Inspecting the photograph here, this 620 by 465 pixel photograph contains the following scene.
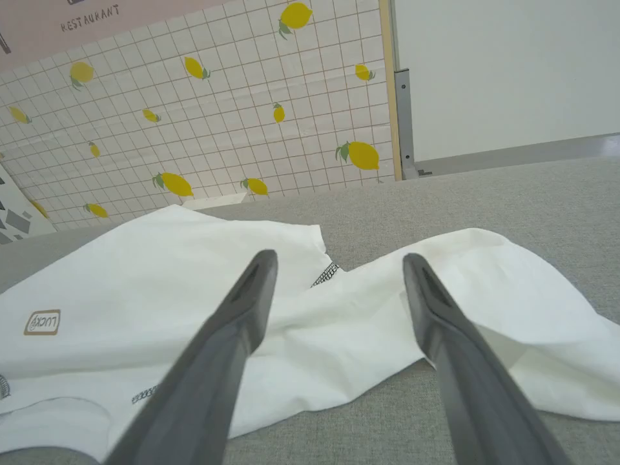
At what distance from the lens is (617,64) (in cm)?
79.4

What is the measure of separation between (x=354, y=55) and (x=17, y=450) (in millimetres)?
820

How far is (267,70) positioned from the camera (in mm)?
781

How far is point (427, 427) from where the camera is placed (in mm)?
153

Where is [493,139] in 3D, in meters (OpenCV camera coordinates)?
(0.577, -0.292, 0.966)

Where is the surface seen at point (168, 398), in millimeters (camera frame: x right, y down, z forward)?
(-25, 30, 57)

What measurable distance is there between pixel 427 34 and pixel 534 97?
0.367 metres

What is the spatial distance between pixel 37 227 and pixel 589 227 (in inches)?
61.79

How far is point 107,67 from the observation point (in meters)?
0.829

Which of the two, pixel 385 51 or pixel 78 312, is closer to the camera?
pixel 78 312

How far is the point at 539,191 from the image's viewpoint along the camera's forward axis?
29.7cm

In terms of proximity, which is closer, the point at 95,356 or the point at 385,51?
the point at 95,356

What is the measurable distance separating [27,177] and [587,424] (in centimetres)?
145.0

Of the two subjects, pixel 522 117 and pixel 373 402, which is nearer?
pixel 373 402

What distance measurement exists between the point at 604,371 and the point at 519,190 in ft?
0.690

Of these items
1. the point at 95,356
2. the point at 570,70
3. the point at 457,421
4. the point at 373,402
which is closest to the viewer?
the point at 457,421

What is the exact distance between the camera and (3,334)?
0.291 meters

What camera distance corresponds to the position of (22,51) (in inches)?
32.53

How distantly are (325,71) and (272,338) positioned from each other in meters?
0.722

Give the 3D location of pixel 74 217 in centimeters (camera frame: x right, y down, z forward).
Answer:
(-83.8, -5.4, 115.8)

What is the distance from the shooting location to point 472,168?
102.8 cm

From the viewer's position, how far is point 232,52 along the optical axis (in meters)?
0.769

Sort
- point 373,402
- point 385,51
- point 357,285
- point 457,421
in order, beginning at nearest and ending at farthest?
point 457,421
point 373,402
point 357,285
point 385,51
